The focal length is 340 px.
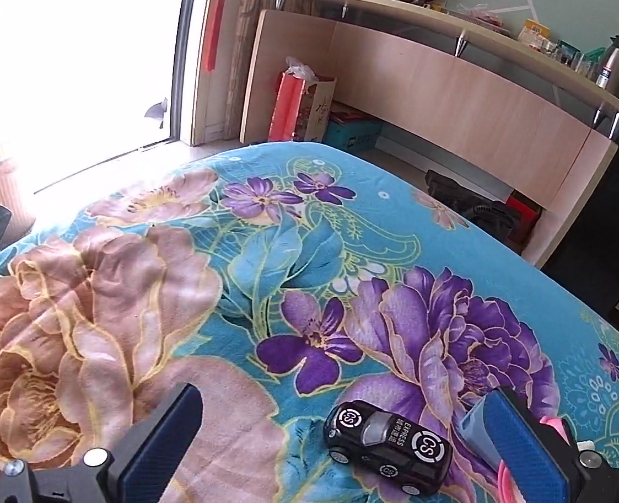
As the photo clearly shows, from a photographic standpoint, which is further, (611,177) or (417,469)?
(611,177)

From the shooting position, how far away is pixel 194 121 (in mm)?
1316

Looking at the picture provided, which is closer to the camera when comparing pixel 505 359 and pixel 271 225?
pixel 505 359

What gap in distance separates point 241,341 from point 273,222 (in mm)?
128

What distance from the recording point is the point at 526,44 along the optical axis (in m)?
0.935

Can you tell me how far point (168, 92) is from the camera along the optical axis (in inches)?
52.10

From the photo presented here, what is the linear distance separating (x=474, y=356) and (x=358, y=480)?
138 mm

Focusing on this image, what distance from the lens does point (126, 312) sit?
0.192m

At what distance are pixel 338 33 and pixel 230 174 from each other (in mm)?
1423

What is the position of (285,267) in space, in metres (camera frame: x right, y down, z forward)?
(-0.018, 0.012, 0.257)

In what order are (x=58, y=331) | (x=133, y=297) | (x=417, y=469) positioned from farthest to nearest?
1. (x=133, y=297)
2. (x=58, y=331)
3. (x=417, y=469)

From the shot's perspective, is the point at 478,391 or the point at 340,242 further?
the point at 340,242

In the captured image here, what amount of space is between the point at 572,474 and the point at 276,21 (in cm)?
145.6

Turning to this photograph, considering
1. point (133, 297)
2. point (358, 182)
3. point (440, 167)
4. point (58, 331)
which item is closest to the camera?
point (58, 331)

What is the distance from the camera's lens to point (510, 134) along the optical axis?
1.109m

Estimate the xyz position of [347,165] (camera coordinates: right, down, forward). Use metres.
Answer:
(0.047, -0.109, 0.419)

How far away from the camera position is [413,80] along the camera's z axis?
1.270m

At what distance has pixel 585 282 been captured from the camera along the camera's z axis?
37.37 inches

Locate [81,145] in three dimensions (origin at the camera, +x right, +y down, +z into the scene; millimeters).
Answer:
(-1120, -542, 1332)

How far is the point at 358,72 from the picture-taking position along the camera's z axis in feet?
4.616

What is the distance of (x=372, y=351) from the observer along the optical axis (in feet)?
0.702

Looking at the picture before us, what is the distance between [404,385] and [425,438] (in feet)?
0.173

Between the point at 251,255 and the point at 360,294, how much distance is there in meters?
0.089
